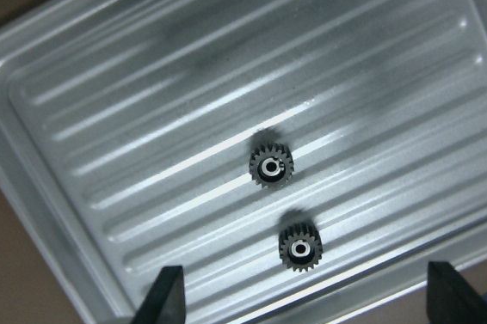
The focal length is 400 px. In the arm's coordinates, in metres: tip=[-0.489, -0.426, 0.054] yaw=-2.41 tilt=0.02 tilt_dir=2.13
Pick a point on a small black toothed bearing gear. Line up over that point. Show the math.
Small black toothed bearing gear: at (301, 249)
Where the gripper would land: (297, 234)
Error right in the image ~ 0.002 m
Error up in the image ~ -0.008 m
Image right, in the arm's axes = (cos(yaw), sin(yaw)) = (cos(-2.41), sin(-2.41)) = (-0.744, -0.668)
Image up, in the arm's axes = (-sin(yaw), cos(yaw)) = (0.668, -0.744)
Move = error right * image right + error up * image up = 0.002 * (-0.744, -0.668) + (-0.008) * (0.668, -0.744) = (-0.007, 0.005) m
Goal = tip + move = (-0.489, -0.426) + (-0.007, 0.005) = (-0.496, -0.421) m
Distance to move = sqrt((-0.007)**2 + 0.005**2) = 0.009 m
Lined up already (within 0.02 m)? 0.009 < 0.02, so yes
